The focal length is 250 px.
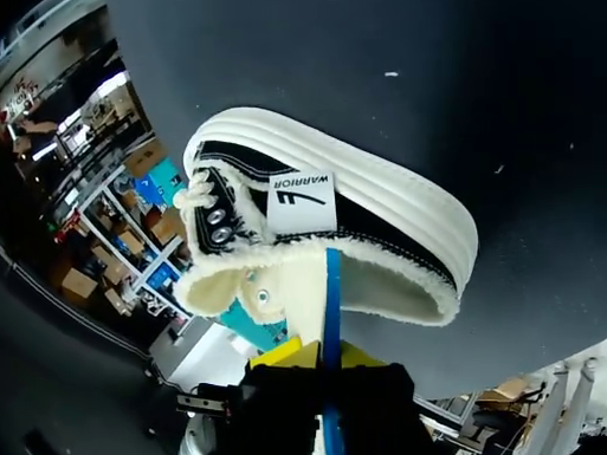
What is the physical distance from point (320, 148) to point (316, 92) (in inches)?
1.35

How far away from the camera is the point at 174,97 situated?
9.97 inches

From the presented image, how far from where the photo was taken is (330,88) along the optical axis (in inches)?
4.77

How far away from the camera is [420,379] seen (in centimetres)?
38.8

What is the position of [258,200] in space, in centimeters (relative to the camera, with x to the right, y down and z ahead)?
(-2.5, -1.5, 13.8)

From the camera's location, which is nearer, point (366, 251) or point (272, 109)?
point (366, 251)

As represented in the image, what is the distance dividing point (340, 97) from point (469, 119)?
69 millimetres

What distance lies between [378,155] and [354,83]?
4.4 centimetres

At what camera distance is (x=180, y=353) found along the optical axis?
309.7 centimetres

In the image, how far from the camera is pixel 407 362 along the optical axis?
1.165 ft

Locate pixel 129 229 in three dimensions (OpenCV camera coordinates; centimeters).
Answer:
(-184.5, -1.4, 216.3)

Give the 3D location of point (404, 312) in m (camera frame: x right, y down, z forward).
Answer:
(0.061, 0.052, 0.136)

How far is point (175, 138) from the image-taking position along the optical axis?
35.2 cm

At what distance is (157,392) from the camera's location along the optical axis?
2679 mm

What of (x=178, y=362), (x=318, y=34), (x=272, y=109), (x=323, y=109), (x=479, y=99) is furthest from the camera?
(x=178, y=362)

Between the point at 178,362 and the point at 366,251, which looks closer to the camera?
the point at 366,251

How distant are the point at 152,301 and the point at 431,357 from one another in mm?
3513

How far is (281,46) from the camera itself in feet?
0.39

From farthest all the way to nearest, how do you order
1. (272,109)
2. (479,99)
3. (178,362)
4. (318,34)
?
(178,362) → (272,109) → (318,34) → (479,99)

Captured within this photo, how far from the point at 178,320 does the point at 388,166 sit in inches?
164.83

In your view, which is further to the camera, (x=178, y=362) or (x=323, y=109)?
(x=178, y=362)

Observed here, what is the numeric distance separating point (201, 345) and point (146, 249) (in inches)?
65.61

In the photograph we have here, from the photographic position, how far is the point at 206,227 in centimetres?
13.3
